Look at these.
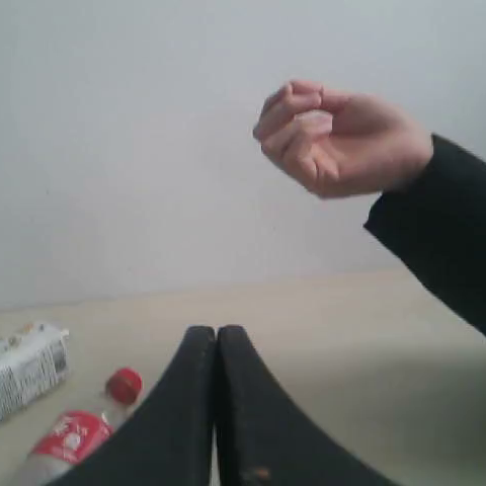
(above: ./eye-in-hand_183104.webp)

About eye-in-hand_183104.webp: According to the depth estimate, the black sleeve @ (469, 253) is 34 cm from the camera.
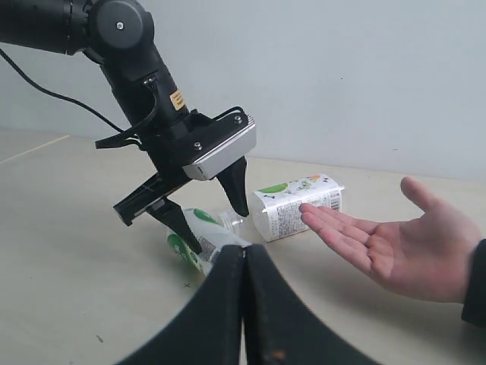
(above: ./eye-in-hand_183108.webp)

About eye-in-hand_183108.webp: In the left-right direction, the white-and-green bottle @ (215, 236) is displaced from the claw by 3 cm to the left.
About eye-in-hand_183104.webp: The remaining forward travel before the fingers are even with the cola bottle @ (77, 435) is 19 cm.
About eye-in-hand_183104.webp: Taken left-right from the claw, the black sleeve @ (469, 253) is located 17 cm to the right.
